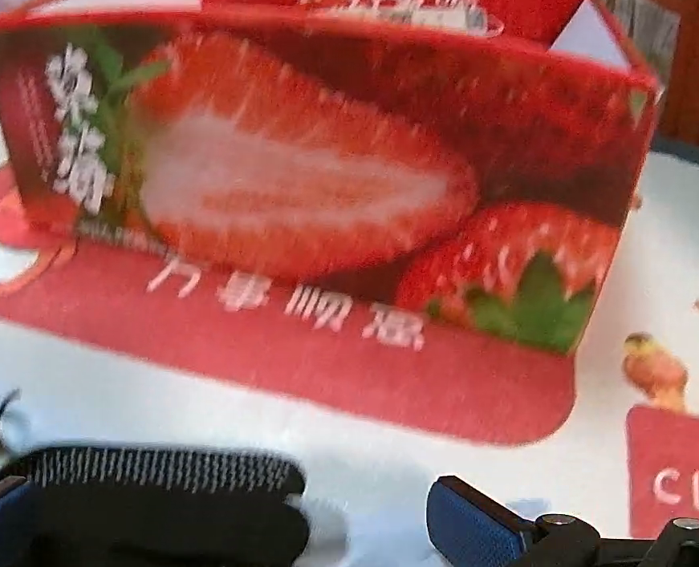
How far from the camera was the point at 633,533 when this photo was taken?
7.61 inches

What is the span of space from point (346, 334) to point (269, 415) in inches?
2.21

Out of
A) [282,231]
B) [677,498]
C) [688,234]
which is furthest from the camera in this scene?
[688,234]

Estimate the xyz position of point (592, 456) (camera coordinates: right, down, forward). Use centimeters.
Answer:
(10.0, 6.6, 22.2)

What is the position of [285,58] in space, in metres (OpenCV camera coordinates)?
(-0.022, -0.087, 0.220)

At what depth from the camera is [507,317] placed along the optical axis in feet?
0.859

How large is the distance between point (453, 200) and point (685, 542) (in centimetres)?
17.4

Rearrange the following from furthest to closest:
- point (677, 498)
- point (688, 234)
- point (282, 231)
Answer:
point (688, 234) → point (282, 231) → point (677, 498)

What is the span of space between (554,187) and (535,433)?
0.314 ft

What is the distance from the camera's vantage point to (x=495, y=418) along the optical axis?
235mm

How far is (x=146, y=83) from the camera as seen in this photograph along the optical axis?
0.796 feet

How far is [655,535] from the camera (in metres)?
0.193

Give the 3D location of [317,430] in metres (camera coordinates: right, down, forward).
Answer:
(-0.012, 0.056, 0.226)

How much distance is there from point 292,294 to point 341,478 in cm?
10.4

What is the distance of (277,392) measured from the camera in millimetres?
240

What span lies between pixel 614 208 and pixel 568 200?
1.9 cm

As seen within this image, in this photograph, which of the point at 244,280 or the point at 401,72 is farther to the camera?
the point at 244,280

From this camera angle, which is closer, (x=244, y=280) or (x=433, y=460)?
(x=433, y=460)

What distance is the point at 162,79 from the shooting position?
0.785 feet

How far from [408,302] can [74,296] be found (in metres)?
0.165

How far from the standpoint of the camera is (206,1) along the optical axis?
438mm

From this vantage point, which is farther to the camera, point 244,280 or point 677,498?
point 244,280

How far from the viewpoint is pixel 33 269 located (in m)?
0.295
